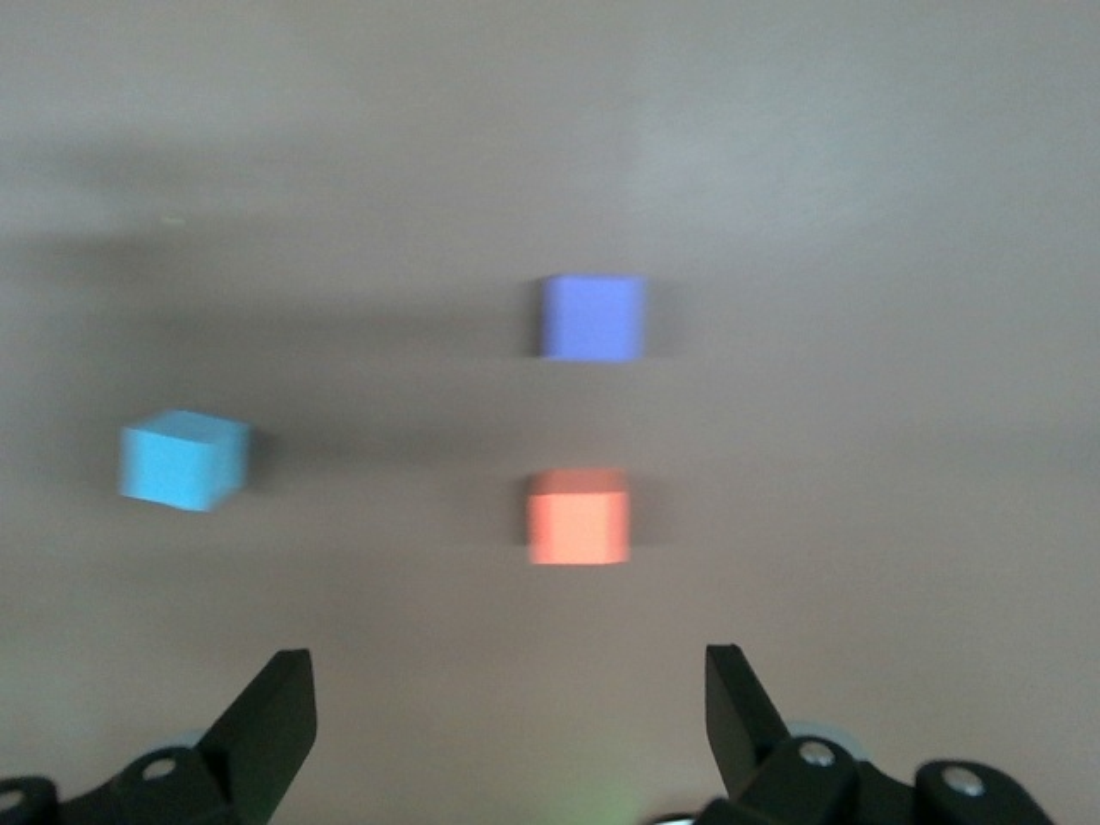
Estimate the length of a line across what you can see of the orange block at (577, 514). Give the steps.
Physical size ≈ 8.0 cm
Edges: (577, 470), (577, 564)
Size in the image = 564 − 470 = 94 px
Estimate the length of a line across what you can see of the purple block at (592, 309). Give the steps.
Physical size ≈ 6.2 cm
Edges: (592, 275), (592, 361)
Size in the image = 361 − 275 = 86 px
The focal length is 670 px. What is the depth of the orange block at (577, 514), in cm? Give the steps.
Depth = focal length × physical size / size in the image = 670 × 8.0 / 94 = 57.0 cm
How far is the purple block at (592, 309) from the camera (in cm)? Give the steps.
Depth = focal length × physical size / size in the image = 670 × 6.2 / 86 = 48.3 cm
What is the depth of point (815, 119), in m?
0.498
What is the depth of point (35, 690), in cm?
68.6
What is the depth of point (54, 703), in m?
0.690
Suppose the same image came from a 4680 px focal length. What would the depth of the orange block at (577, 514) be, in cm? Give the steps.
Depth = focal length × physical size / size in the image = 4680 × 8.0 / 94 = 398.3 cm
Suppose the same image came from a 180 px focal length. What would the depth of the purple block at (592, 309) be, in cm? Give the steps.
Depth = focal length × physical size / size in the image = 180 × 6.2 / 86 = 13.0 cm
